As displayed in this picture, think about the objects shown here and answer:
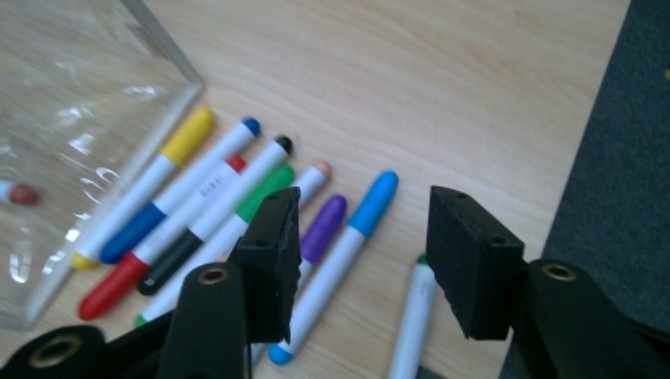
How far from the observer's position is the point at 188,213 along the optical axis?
224 mm

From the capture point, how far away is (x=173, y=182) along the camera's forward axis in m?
0.24

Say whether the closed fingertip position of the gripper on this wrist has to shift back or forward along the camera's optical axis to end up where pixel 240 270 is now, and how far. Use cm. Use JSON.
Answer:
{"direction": "back", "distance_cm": 4.1}

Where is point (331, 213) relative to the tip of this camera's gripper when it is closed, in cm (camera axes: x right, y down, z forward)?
(-1.1, 0.9, 10.6)

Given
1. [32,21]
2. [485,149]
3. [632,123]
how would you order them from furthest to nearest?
1. [632,123]
2. [32,21]
3. [485,149]

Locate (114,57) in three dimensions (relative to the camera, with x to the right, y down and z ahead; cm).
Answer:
(-18.6, -11.2, 28.8)

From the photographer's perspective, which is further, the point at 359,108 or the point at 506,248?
the point at 359,108

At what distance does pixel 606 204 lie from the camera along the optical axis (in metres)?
0.87

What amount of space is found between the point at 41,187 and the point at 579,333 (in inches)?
12.57

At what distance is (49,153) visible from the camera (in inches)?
10.16

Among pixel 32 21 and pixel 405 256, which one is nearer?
pixel 405 256

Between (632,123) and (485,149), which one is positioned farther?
(632,123)

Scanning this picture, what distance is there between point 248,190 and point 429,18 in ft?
0.68

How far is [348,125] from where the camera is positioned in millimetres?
256

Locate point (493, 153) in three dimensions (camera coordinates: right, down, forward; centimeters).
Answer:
(11.3, -2.5, 24.3)

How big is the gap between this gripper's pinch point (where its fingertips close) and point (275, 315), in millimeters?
48

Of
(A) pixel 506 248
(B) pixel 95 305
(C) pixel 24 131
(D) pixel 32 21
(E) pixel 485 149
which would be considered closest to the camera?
(A) pixel 506 248

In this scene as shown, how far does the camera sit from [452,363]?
20.0cm

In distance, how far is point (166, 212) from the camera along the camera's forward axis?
22.5 cm

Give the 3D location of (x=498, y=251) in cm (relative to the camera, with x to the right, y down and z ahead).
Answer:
(3.4, 1.3, 7.0)

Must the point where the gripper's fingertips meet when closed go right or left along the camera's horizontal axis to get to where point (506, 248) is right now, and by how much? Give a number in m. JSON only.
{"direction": "right", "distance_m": 0.026}

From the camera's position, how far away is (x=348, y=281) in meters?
0.22

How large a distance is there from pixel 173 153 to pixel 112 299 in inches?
3.93

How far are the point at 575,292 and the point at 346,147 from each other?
0.20 meters

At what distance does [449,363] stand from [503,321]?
0.15 meters

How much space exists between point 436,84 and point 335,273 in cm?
16.4

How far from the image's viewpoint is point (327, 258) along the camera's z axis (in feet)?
0.69
